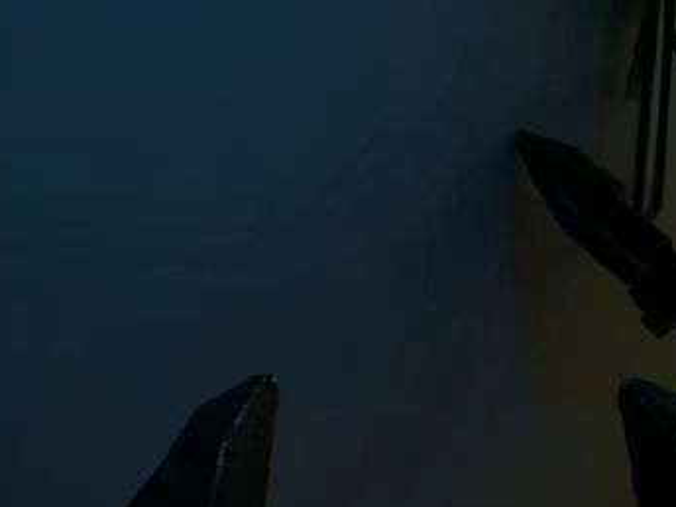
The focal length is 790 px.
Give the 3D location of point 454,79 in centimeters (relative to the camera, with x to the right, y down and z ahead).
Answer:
(3.7, -5.3, 24.6)

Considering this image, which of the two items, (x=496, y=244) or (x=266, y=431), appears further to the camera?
(x=496, y=244)

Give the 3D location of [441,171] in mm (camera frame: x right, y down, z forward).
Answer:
(33, -25, 248)

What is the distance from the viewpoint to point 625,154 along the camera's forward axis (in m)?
0.313

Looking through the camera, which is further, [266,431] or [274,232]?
[274,232]

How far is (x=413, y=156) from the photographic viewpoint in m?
0.240

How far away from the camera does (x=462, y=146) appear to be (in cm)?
25.2

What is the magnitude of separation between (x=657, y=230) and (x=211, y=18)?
142mm

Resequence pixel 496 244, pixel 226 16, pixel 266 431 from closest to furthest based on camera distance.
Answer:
1. pixel 266 431
2. pixel 226 16
3. pixel 496 244

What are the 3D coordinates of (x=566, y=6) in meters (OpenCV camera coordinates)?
(0.080, -0.086, 0.276)

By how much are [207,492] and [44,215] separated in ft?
0.364

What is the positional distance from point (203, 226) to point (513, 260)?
126 mm

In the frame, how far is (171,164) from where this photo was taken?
0.189 m

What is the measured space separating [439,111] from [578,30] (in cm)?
7.6

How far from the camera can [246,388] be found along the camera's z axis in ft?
0.321

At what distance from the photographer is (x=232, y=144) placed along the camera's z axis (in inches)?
7.81

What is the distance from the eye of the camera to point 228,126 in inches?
7.76

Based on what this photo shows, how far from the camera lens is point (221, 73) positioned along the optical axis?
0.193m

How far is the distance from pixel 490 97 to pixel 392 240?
0.060 metres

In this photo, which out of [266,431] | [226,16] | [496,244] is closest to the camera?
[266,431]

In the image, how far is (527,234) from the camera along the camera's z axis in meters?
0.281

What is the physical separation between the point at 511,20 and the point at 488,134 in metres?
0.037
